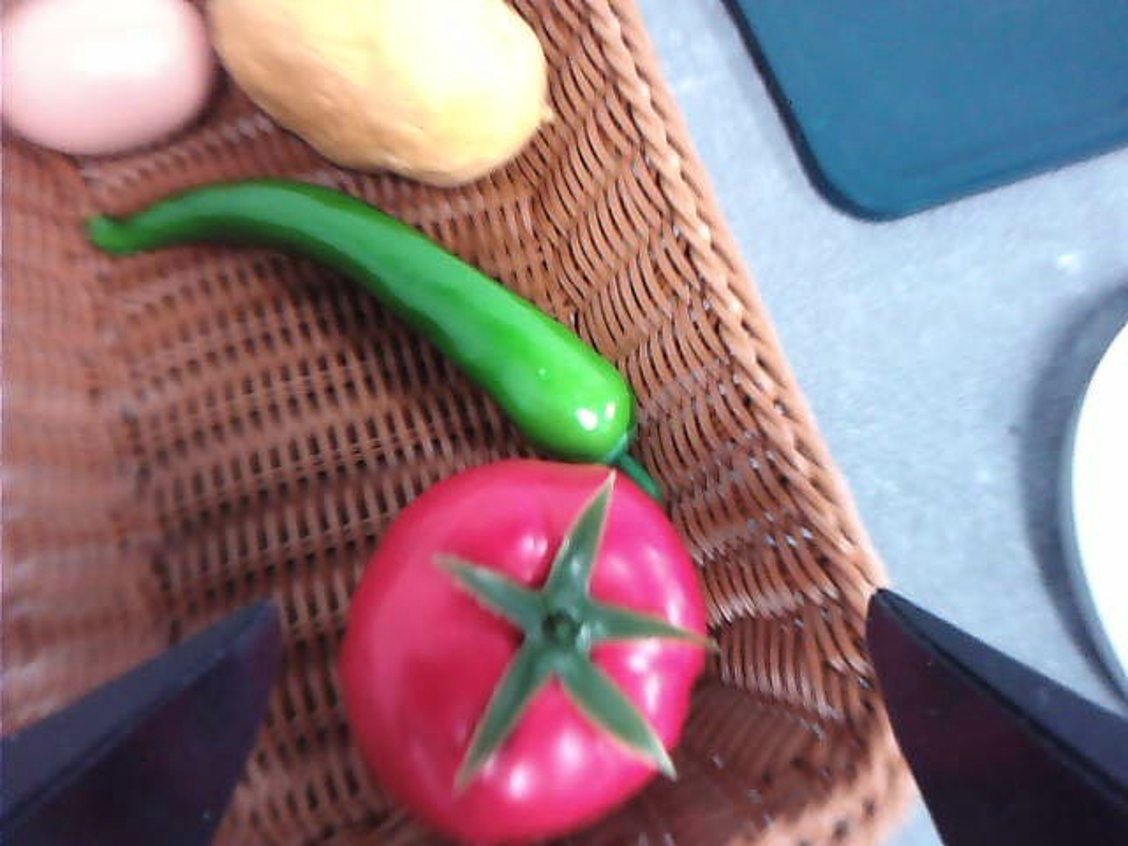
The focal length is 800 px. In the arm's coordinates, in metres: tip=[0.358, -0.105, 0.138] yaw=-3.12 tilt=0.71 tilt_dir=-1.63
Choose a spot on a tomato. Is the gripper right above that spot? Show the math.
Tomato: pixel (524, 654)
Going straight down, the gripper lands at: (571, 637)
Gap right in the image ~ -0.009 m
Gap up in the image ~ -0.004 m
Image right, in the arm's axes = (cos(yaw), sin(yaw)) = (cos(-3.12), sin(-3.12)) = (-1.000, -0.022)
Image up, in the arm's axes = (-sin(yaw), cos(yaw)) = (0.022, -1.000)
Move = gap right * image right + gap up * image up = -0.009 * (-1.000, -0.022) + (-0.004) * (0.022, -1.000) = (0.009, 0.004) m
New position = tip + move = (0.358, -0.105) + (0.009, 0.004) = (0.367, -0.101) m
Length of the move = sqrt(0.009**2 + 0.004**2) = 0.010 m
Lined up (within 0.02 m)? 0.010 < 0.02, so yes
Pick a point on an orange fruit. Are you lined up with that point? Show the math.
Orange fruit: pixel (379, 80)
Going straight down, the gripper lands at: (571, 637)
Gap right in the image ~ -0.048 m
Gap up in the image ~ 0.138 m
Image right, in the arm's axes = (cos(yaw), sin(yaw)) = (cos(-3.12), sin(-3.12)) = (-1.000, -0.022)
Image up, in the arm's axes = (-sin(yaw), cos(yaw)) = (0.022, -1.000)
Move = gap right * image right + gap up * image up = -0.048 * (-1.000, -0.022) + 0.138 * (0.022, -1.000) = (0.051, -0.137) m
New position = tip + move = (0.358, -0.105) + (0.051, -0.137) = (0.409, -0.242) m
Length of the move = sqrt(0.051**2 + (-0.137)**2) = 0.146 m
Lined up (within 0.02 m)? 0.146 >= 0.02, so no
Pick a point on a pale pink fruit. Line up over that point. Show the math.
Pale pink fruit: pixel (97, 73)
Going straight down, the gripper lands at: (571, 637)
Gap right in the image ~ -0.125 m
Gap up in the image ~ 0.146 m
Image right, in the arm's axes = (cos(yaw), sin(yaw)) = (cos(-3.12), sin(-3.12)) = (-1.000, -0.022)
Image up, in the arm's axes = (-sin(yaw), cos(yaw)) = (0.022, -1.000)
Move = gap right * image right + gap up * image up = -0.125 * (-1.000, -0.022) + 0.146 * (0.022, -1.000) = (0.128, -0.143) m
New position = tip + move = (0.358, -0.105) + (0.128, -0.143) = (0.486, -0.248) m
Length of the move = sqrt(0.128**2 + (-0.143)**2) = 0.192 m
Lined up before moving (within 0.02 m)? 0.192 >= 0.02, so no
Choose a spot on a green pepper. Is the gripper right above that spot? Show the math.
Green pepper: pixel (443, 300)
Going straight down, the gripper lands at: (571, 637)
Gap right in the image ~ -0.032 m
Gap up in the image ~ 0.090 m
Image right, in the arm's axes = (cos(yaw), sin(yaw)) = (cos(-3.12), sin(-3.12)) = (-1.000, -0.022)
Image up, in the arm's axes = (-sin(yaw), cos(yaw)) = (0.022, -1.000)
Move = gap right * image right + gap up * image up = -0.032 * (-1.000, -0.022) + 0.090 * (0.022, -1.000) = (0.034, -0.089) m
New position = tip + move = (0.358, -0.105) + (0.034, -0.089) = (0.392, -0.194) m
Length of the move = sqrt(0.034**2 + (-0.089)**2) = 0.095 m
Lined up (within 0.02 m)? 0.095 >= 0.02, so no
